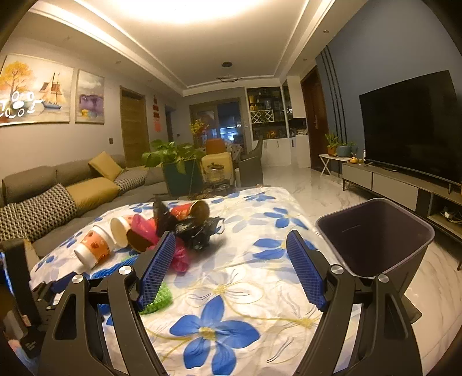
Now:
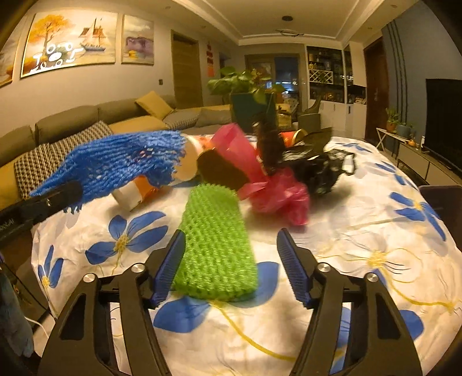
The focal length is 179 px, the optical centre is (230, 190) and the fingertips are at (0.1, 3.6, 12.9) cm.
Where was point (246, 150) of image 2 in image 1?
[151, 228]
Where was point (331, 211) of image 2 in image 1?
[206, 260]
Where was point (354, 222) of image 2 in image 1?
[216, 267]
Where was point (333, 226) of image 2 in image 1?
[203, 270]
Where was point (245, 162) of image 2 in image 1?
[152, 235]
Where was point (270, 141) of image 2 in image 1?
[165, 220]
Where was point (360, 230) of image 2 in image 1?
[217, 272]
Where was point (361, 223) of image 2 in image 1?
[220, 267]
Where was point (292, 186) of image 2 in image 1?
[176, 248]
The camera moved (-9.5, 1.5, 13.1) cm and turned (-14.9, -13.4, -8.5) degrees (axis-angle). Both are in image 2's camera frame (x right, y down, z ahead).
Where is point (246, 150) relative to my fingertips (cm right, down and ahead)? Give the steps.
Same point in image 1: (151, 228)
Lens distortion: too large to triangulate
Depth ≈ 17.1 cm
Right of the camera = (x − centre x) × depth / focal length = (246 − 230) × 17.1 / 179 = 1.5 cm
Down from the camera = (y − centre y) × depth / focal length = (150 − 190) × 17.1 / 179 = -3.8 cm
From the fingertips = (right, down, depth) − fingertips = (1.5, -3.8, 17.1) − (0.1, 3.6, 12.9) = (1.4, -7.4, 4.2) cm
Between the fingers? no
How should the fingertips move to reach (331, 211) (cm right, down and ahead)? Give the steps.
Same point in image 1: (206, 260)
Lens distortion: too large to triangulate
Depth ≈ 17.0 cm
Right of the camera ≈ 10.8 cm
Down from the camera ≈ 2.2 cm
From the fingertips = (right, down, depth) − fingertips = (10.8, 2.2, 17.0) − (0.1, 3.6, 12.9) = (10.7, -1.4, 4.1) cm
Between the fingers? no
